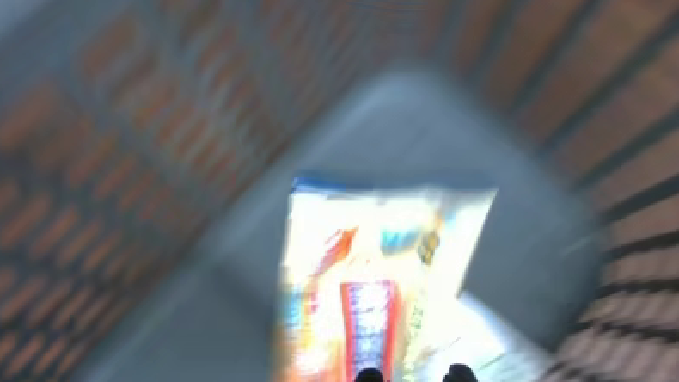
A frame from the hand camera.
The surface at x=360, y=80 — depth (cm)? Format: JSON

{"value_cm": 37.1}

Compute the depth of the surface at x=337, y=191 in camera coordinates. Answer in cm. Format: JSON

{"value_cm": 37.3}

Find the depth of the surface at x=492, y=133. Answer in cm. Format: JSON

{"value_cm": 37.4}

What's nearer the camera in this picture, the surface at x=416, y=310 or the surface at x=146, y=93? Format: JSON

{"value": "surface at x=146, y=93"}

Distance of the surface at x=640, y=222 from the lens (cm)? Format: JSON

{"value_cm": 34.4}

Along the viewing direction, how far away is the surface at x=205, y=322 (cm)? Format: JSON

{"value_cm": 36.7}

